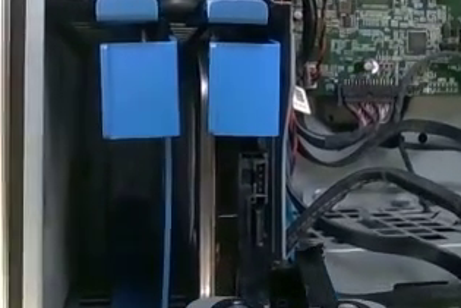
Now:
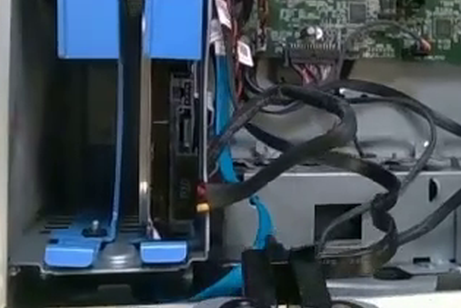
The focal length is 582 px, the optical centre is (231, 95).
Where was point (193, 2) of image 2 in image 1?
[270, 62]
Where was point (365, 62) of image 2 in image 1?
[424, 98]
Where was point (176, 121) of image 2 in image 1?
[247, 213]
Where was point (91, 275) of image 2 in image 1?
out of view
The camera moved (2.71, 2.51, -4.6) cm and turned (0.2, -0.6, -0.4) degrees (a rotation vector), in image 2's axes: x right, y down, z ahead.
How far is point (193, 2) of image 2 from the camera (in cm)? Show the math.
In image 1: (270, 62)
Lens distortion: small
Without the rotation = (270, 62) rotated by (-0.2, 0.6, 0.4) degrees = (276, 64)
Disparity in x = 276 − 193 = 83 px
Pixels from centre = 276 − 231 = 45 px
Depth = (focal length × move right − pixels from centre × move ahead) / disparity = (582 × 2.71 − 45 × (-4.6)) / 83 = (1577.22 − (-207)) / 83 = 1784.22 / 83 = 21.5 cm
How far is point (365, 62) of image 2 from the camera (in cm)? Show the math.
In image 1: (424, 98)
Lens distortion: small
Without the rotation = (424, 98) rotated by (-0.2, 0.6, 0.4) degrees = (431, 101)
Disparity in x = 431 − 365 = 66 px
Pixels from centre = 431 − 231 = 200 px
Depth = (focal length × move right − pixels from centre × move ahead) / disparity = (582 × 2.71 − 200 × (-4.6)) / 66 = (1577.22 − (-920)) / 66 = 2497.22 / 66 = 37.8 cm
